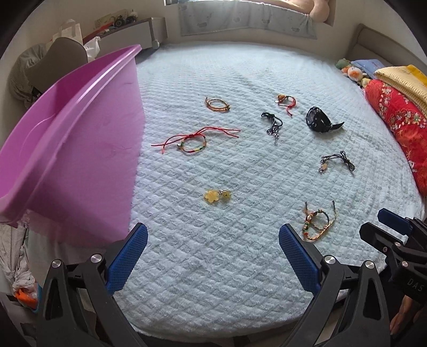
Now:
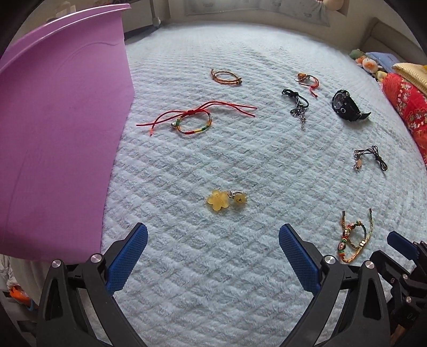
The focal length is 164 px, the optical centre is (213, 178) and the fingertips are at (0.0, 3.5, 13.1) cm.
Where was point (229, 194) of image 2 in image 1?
[219, 192]
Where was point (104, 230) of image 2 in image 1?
[130, 220]
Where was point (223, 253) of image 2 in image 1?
[215, 230]
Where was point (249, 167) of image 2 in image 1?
[233, 174]
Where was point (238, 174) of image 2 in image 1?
[225, 179]
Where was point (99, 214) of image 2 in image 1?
[127, 209]
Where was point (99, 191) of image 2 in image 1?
[126, 193]
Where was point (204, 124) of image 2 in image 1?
[201, 144]
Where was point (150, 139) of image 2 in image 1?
[162, 156]
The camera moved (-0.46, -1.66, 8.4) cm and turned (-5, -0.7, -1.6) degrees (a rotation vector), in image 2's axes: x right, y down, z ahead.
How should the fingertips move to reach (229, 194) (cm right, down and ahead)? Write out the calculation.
Match in image 1: (219, 192)
Lens distortion: small
Corrected for the turn = (219, 192) rotated by (5, 0.7, 1.6) degrees = (221, 178)
Shift in y = 178 - 194 = -16 px
Pixels from centre = 178 - 178 = 0 px
Depth = (focal length * move down - pixels from centre * move ahead) / shift = (164 * (-1.66) - 0 * 8.4) / (-16) = (-272.24 - 0) / (-16) = -272.24 / (-16) = 17.0 cm
Right of the camera = (x - centre x) * depth / focal length = (229 - 213) * 17.0 / 164 = 1.7 cm
Down from the camera = (y - centre y) * depth / focal length = (194 - 178) * 17.0 / 164 = 1.7 cm
From the fingertips = (right, down, depth) - fingertips = (1.7, 1.7, 17.0) - (0.0, 3.5, 13.1) = (1.7, -1.8, 3.9) cm
Between the fingers? no
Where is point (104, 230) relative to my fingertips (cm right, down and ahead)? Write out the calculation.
Match in image 1: (130, 220)
Lens distortion: too large to triangulate
Depth: about 14.4 cm
Right of the camera: about -12.0 cm
Down from the camera: about 5.7 cm
From the fingertips = (right, down, depth) - fingertips = (-12.0, 5.7, 14.4) - (0.0, 3.5, 13.1) = (-12.0, 2.2, 1.3) cm
Between the fingers? no
